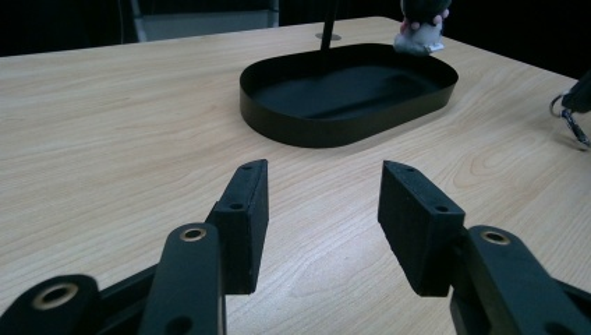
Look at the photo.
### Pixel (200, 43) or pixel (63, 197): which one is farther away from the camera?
Pixel (200, 43) sits farther back.

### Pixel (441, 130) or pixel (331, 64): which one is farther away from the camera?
Pixel (331, 64) sits farther back.

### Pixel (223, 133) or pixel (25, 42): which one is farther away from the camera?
Pixel (25, 42) sits farther back.

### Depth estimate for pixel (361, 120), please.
Somewhere near 0.285m.

